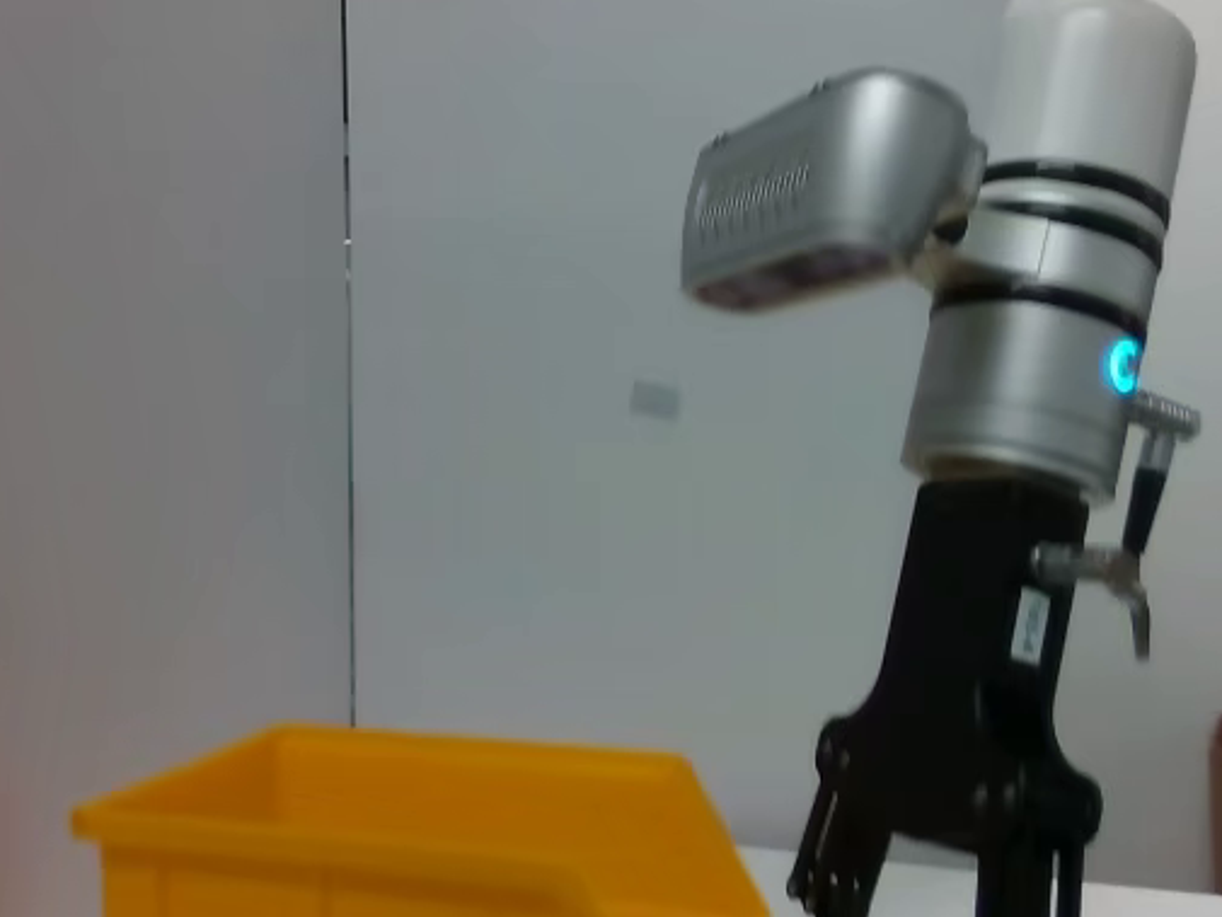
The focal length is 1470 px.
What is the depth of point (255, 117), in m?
0.83
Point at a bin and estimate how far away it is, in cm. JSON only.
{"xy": [562, 884], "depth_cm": 44.9}
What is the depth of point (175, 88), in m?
0.76
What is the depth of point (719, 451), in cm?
87.3
